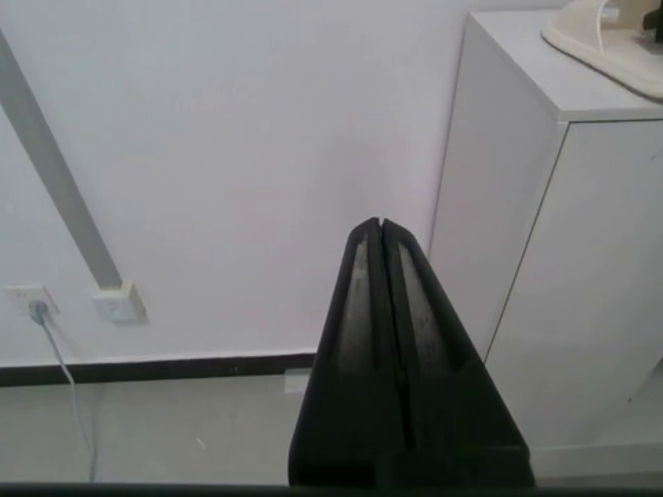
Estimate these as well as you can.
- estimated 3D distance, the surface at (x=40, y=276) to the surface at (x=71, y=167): 24.9 cm.
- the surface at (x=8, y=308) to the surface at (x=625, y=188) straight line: 95.1 cm.
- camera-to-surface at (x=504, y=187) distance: 43.5 cm.
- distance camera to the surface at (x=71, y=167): 63.1 cm.
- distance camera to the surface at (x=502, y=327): 47.3 cm.
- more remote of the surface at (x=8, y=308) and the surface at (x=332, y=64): The surface at (x=8, y=308).
